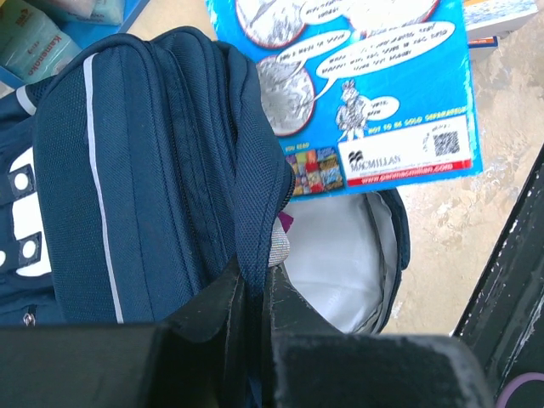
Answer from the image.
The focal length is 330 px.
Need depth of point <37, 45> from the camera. approximately 13.8 inches
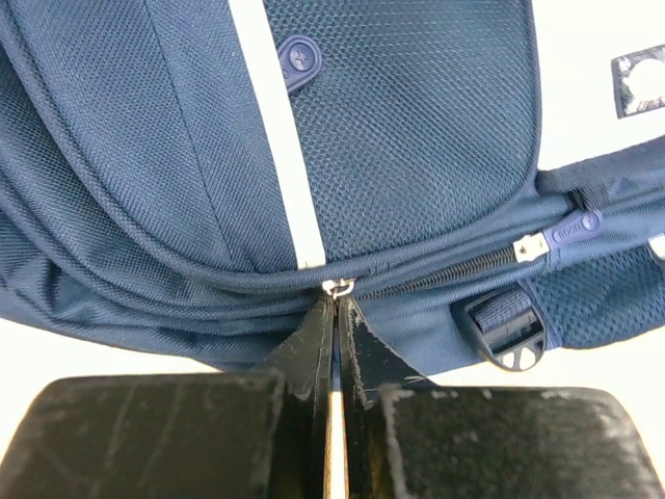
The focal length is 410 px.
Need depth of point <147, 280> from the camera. approximately 5.2 inches
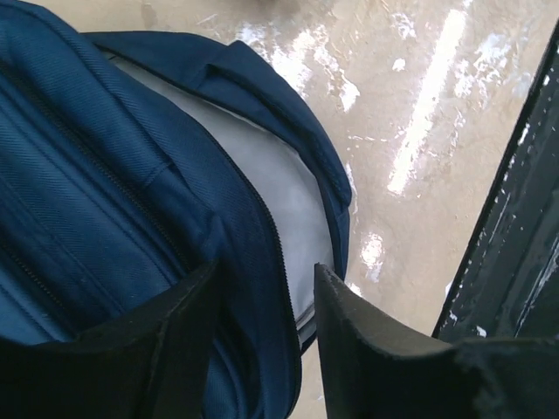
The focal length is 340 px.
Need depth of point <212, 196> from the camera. approximately 5.0 inches
